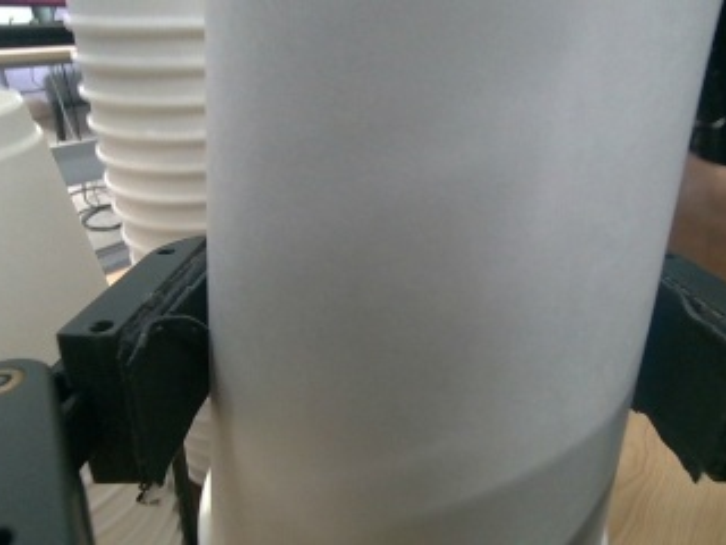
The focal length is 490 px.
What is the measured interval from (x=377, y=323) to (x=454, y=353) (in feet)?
0.033

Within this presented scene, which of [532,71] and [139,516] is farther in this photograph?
[139,516]

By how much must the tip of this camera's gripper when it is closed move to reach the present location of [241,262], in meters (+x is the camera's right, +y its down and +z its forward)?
(-0.025, 0.003, -0.039)

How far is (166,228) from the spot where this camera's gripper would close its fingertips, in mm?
139

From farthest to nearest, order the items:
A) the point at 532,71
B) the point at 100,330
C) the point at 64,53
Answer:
the point at 64,53 → the point at 100,330 → the point at 532,71

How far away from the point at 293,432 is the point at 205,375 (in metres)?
0.028

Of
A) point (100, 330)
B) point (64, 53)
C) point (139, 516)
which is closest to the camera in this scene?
point (100, 330)

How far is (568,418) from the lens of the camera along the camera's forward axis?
68 millimetres

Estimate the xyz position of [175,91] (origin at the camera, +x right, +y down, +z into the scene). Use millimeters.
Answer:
(-71, -69, 190)

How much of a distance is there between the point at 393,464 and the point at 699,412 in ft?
0.156

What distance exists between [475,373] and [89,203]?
2.532 m

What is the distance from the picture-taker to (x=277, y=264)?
6.4 cm

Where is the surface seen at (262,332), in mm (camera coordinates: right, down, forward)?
(-14, 8, 68)

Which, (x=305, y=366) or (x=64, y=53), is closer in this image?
(x=305, y=366)

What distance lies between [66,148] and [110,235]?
15.57 inches

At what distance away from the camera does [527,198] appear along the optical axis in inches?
2.18

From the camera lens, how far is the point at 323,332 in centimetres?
6.3

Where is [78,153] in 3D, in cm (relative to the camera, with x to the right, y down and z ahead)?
(-98.7, -41.4, 173.3)

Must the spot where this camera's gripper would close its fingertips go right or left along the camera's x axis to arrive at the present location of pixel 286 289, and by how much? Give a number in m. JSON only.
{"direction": "left", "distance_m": 0.018}

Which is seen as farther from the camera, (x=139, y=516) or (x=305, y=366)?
(x=139, y=516)

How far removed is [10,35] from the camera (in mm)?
980

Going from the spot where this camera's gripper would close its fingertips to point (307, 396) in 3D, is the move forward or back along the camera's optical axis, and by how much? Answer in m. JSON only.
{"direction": "back", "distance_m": 0.041}

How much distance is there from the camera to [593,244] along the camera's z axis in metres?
0.060

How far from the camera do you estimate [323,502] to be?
7.0 cm

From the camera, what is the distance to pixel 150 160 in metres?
0.201

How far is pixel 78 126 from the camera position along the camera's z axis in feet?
10.075

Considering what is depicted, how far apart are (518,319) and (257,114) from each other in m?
0.041
